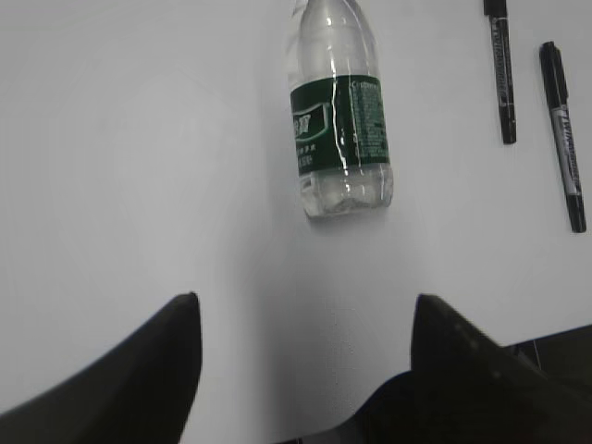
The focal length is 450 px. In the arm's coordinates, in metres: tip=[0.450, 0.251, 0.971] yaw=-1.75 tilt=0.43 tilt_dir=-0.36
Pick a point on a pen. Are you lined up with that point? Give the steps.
Pen: pixel (556, 85)
Where the gripper would land: (277, 272)
Offset right in the image ≈ 0.201 m
Offset up in the image ≈ 0.137 m
Image right, in the arm's axes = (cos(yaw), sin(yaw)) = (cos(-1.75), sin(-1.75)) = (-0.178, -0.984)
Image up, in the arm's axes = (-sin(yaw), cos(yaw)) = (0.984, -0.178)
Move = offset right · image right + offset up · image up = 0.201 · (-0.178, -0.984) + 0.137 · (0.984, -0.178) = (0.099, -0.222) m
Goal = tip + move = (0.450, 0.251) + (0.099, -0.222) = (0.549, 0.029) m
Distance to move = √(0.099² + (-0.222)²) = 0.243 m
Lined up (within 0.02 m)? 0.243 ≥ 0.02, so no
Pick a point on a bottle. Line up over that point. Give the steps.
Bottle: pixel (339, 131)
Where the gripper would land: (277, 272)
Offset right in the image ≈ 0.034 m
Offset up in the image ≈ 0.087 m
Image right, in the arm's axes = (cos(yaw), sin(yaw)) = (cos(-1.75), sin(-1.75)) = (-0.178, -0.984)
Image up, in the arm's axes = (-sin(yaw), cos(yaw)) = (0.984, -0.178)
Move = offset right · image right + offset up · image up = 0.034 · (-0.178, -0.984) + 0.087 · (0.984, -0.178) = (0.080, -0.049) m
Goal = tip + move = (0.450, 0.251) + (0.080, -0.049) = (0.530, 0.202) m
Distance to move = √(0.080² + (-0.049)²) = 0.094 m
Already lined up (within 0.02 m)? 0.094 ≥ 0.02, so no
